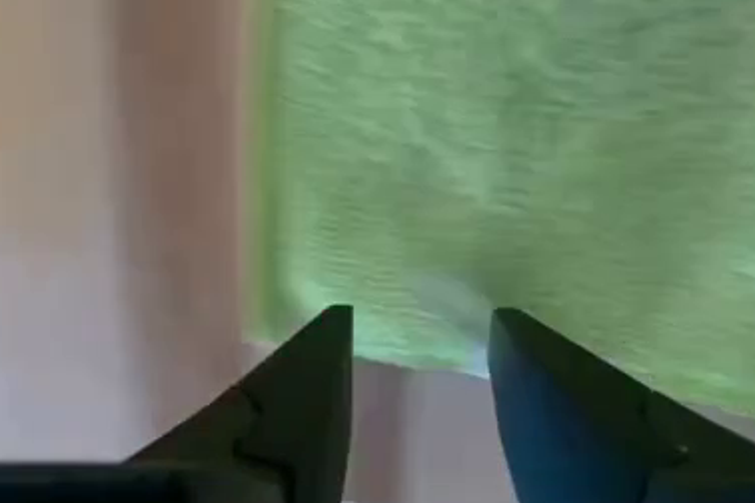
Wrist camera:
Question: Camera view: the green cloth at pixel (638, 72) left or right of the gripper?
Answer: right

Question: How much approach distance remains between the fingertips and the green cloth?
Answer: 2.9 centimeters

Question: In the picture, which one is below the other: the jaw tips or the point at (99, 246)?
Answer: the jaw tips

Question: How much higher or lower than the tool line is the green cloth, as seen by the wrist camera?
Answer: up: 4.1 centimeters

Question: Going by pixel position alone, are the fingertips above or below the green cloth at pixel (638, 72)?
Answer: below

